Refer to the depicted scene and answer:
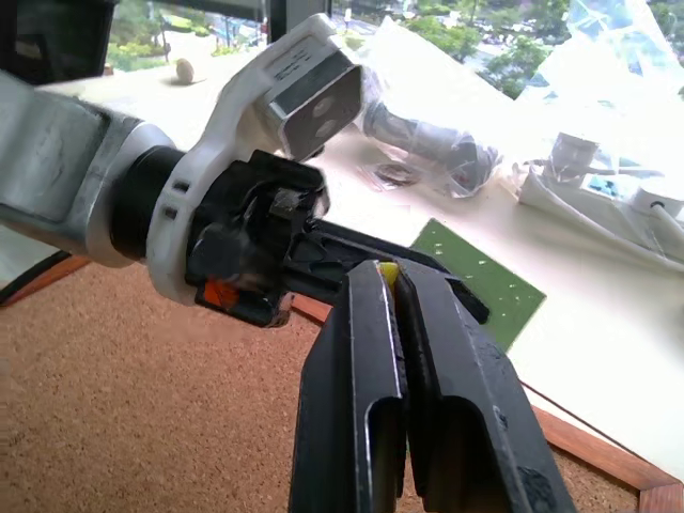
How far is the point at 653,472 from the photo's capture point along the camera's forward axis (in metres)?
0.209

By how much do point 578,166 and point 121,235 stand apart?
1.280 ft

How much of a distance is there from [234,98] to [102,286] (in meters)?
0.209

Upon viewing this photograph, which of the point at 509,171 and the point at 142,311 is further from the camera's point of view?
the point at 509,171

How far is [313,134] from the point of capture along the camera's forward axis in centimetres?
16.0

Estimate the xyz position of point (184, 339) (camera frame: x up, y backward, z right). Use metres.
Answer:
(-0.052, -0.261, -0.095)

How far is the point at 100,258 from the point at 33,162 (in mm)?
37

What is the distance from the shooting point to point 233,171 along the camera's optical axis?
14.3cm

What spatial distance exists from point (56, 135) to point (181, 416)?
0.489 ft

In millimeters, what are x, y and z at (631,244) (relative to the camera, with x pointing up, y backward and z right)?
(10, -368, 260)

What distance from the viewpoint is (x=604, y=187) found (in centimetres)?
39.5

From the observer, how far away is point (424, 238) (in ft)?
0.562

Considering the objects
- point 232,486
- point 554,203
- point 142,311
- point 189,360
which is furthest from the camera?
point 554,203

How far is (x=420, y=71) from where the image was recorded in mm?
491

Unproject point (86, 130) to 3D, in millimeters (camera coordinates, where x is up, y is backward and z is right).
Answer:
(42, -140, -84)

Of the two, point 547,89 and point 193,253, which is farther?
point 547,89

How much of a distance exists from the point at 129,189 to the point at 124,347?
0.145m

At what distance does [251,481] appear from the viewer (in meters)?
0.196

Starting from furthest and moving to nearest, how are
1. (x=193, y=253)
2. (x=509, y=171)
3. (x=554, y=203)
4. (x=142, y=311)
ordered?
(x=509, y=171), (x=554, y=203), (x=142, y=311), (x=193, y=253)

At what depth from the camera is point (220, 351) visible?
255mm

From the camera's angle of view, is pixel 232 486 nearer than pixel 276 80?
No

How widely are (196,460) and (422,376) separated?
18.0 centimetres

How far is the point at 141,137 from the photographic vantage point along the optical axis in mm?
148
